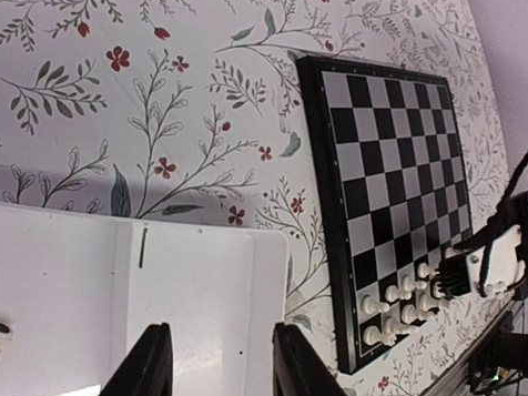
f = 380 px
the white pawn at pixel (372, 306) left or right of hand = right
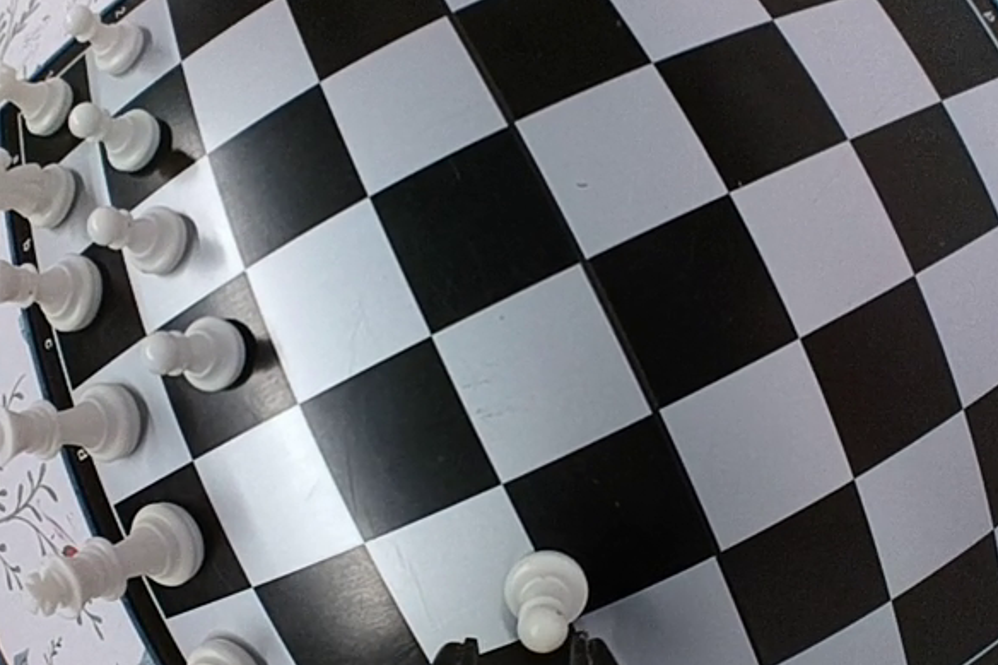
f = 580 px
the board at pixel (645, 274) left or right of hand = right
